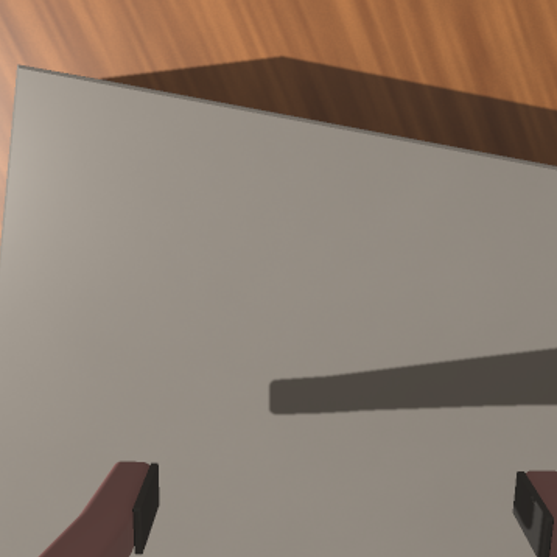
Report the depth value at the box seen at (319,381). 16.7 centimetres.
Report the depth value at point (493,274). 16.0 centimetres.
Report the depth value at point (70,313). 16.0 centimetres.
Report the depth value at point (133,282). 15.8 centimetres.
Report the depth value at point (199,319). 16.1 centimetres.
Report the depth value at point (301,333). 16.3 centimetres.
